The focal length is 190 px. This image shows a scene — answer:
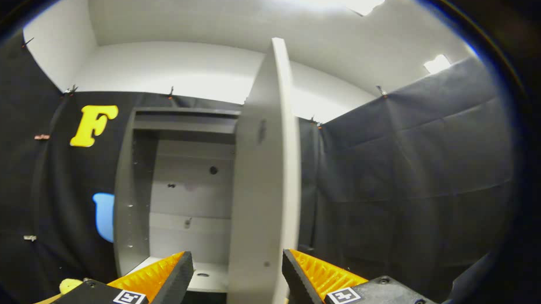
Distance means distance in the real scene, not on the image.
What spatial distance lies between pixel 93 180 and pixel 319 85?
2.084 m

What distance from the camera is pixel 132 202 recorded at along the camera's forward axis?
494 mm

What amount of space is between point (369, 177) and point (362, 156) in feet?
0.551

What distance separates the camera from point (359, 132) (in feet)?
3.915

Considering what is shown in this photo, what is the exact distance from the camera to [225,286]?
1.412 ft

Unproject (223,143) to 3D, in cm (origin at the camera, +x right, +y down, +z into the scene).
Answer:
(-20.2, -4.6, 81.3)

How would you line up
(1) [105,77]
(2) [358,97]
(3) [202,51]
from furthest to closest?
(2) [358,97]
(3) [202,51]
(1) [105,77]

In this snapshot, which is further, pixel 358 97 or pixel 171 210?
pixel 358 97

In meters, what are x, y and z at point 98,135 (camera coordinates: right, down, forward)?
(-0.931, -0.146, 0.735)

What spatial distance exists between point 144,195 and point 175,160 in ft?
0.746

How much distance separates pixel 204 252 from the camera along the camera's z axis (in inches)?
25.60

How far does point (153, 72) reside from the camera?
1.214m

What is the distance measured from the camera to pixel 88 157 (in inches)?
26.52

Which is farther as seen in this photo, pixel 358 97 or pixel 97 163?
pixel 358 97

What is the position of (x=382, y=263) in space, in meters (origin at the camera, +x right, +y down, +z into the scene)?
(0.657, 0.654, 0.734)

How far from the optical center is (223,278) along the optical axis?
497 mm

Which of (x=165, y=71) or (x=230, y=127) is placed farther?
(x=165, y=71)

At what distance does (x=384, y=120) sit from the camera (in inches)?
40.84

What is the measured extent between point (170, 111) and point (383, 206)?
1.141 metres

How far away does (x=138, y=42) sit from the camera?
1289 millimetres

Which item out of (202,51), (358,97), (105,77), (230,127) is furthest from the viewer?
(358,97)

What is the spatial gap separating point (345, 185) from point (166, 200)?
1.053 metres

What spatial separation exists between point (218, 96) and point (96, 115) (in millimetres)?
871
